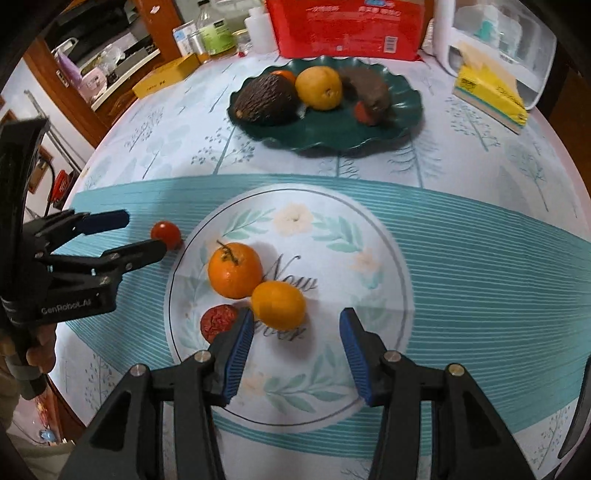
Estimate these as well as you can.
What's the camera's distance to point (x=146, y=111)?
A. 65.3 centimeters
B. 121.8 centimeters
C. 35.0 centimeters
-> C. 35.0 centimeters
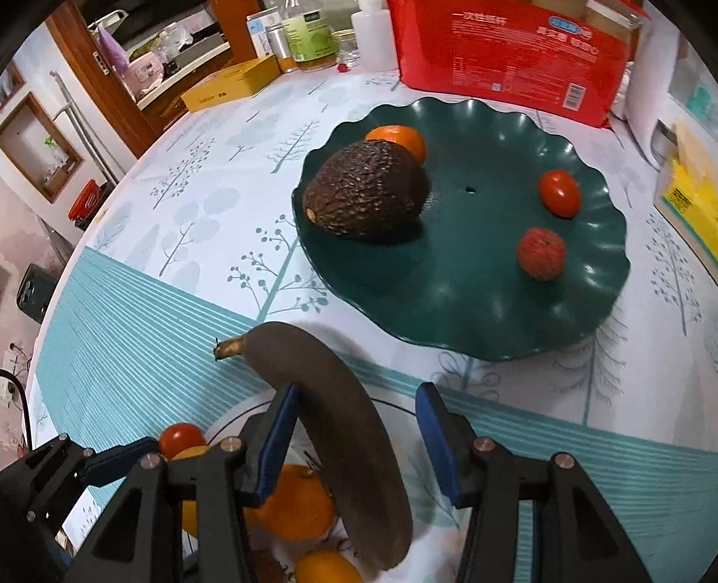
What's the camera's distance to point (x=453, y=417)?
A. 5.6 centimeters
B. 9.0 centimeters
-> B. 9.0 centimeters
